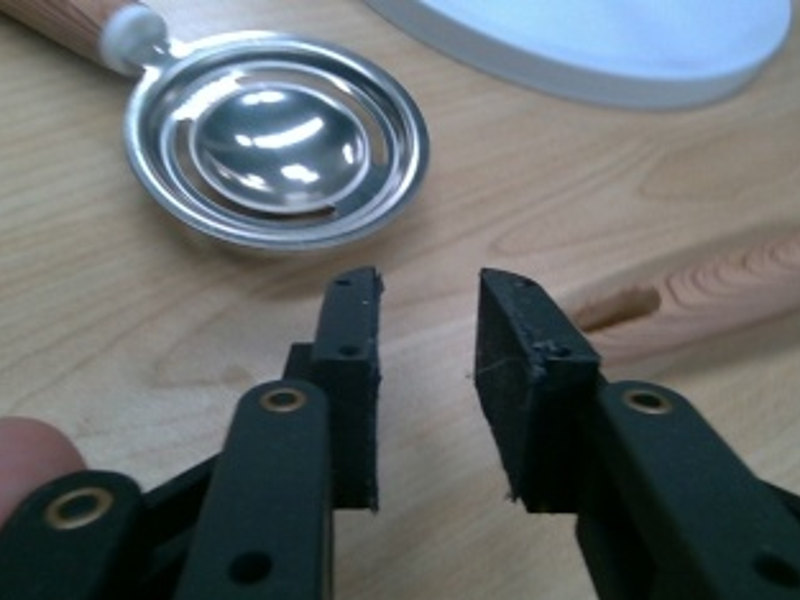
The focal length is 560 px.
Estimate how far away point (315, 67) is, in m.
0.151
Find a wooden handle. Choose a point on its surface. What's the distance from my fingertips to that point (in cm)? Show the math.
Where the fingertips would meet: at (420, 343), depth ≈ 11.4 cm
Wooden handle: at (755, 284), depth ≈ 12.8 cm
Forward = object depth - fingertip depth = 12.8 - 11.4 = 1.4 cm
Right of the fingertips ≈ 7.9 cm
Down from the fingertips ≈ -1.3 cm
Straight-line distance = √(forward² + right² + down²) = √(1.4² + 7.9² + (-1.3)²) = 8.1 cm
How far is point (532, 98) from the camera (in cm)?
18.1
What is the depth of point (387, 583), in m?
0.102
